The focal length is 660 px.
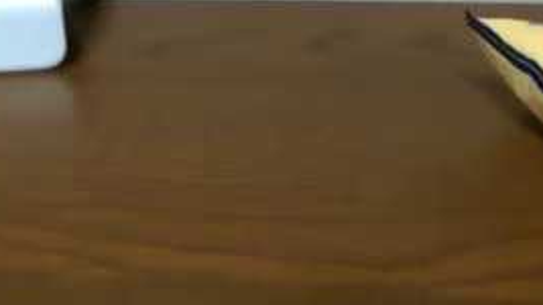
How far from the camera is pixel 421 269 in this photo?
337 mm

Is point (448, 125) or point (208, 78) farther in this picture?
point (208, 78)

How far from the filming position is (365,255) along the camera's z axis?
344mm

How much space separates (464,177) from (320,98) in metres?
0.12

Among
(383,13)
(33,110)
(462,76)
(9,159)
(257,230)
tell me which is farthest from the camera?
(383,13)

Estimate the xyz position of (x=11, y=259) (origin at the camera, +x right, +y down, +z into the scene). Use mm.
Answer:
(-135, 55, 337)

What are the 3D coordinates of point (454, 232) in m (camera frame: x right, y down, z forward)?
(0.096, 0.042, 0.359)

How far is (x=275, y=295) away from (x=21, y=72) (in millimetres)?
295

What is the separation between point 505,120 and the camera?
44.6 cm

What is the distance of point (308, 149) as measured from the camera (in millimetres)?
419

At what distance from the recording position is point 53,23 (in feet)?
1.55

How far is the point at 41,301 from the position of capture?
31.5 cm

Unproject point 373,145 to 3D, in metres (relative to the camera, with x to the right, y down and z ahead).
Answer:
(0.064, -0.005, 0.423)

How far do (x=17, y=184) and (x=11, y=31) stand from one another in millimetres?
142

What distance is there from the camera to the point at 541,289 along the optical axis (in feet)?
1.07

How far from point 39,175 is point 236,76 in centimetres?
16.8

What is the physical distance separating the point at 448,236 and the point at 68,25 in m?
0.33

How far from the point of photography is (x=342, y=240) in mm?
352

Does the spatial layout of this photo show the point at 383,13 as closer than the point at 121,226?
No

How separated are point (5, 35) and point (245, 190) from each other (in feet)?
0.75

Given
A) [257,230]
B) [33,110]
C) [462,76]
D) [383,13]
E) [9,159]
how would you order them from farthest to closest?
[383,13], [462,76], [33,110], [9,159], [257,230]

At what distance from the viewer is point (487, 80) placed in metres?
0.49
